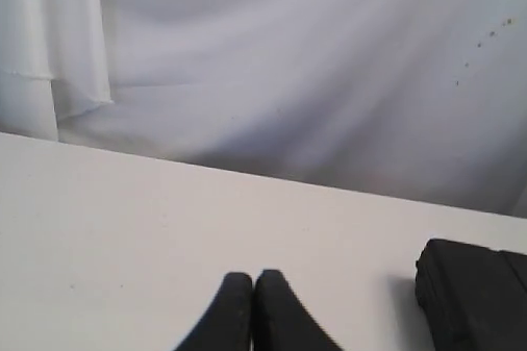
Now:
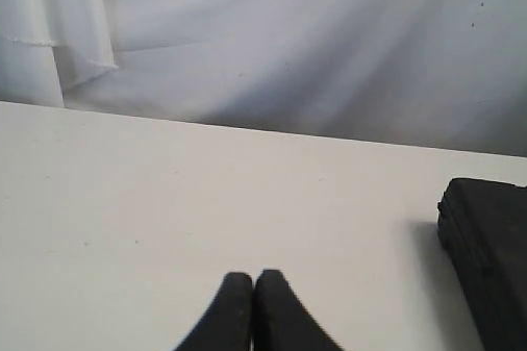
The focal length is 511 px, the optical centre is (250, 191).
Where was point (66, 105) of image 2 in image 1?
[60, 138]
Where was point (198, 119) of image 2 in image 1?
[189, 158]
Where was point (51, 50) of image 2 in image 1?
[49, 84]
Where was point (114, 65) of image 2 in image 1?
[110, 100]
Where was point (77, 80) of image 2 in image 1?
[72, 112]
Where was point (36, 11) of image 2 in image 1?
[38, 47]
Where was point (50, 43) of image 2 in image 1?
[49, 76]
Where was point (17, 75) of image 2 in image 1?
[13, 106]
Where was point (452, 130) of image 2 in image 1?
[434, 182]
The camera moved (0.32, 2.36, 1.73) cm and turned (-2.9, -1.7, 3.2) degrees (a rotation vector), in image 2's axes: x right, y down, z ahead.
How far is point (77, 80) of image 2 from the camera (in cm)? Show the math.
Same point in image 1: (72, 112)
Lens distortion: small
Without the rotation = (72, 112) rotated by (2.9, 1.7, -3.2) degrees = (83, 96)
Parallax in y = 96 - 80 = 16 px
Pixels from centre = 96 - 191 = -95 px
Depth = (focal length × move down - pixels from centre × move ahead) / parallax = (511 × 2.36 - (-95) × 1.73) / 16 = (1205.96 - (-164.35)) / 16 = 1370.31 / 16 = 85.6 cm
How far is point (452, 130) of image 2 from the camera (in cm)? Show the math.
Same point in image 1: (434, 182)
Lens distortion: small
Without the rotation = (434, 182) rotated by (2.9, 1.7, -3.2) degrees = (450, 145)
Parallax in y = 145 - 130 = 15 px
Pixels from centre = 145 - 191 = -46 px
Depth = (focal length × move down - pixels from centre × move ahead) / parallax = (511 × 2.36 - (-46) × 1.73) / 15 = (1205.96 - (-79.58)) / 15 = 1285.54 / 15 = 85.7 cm
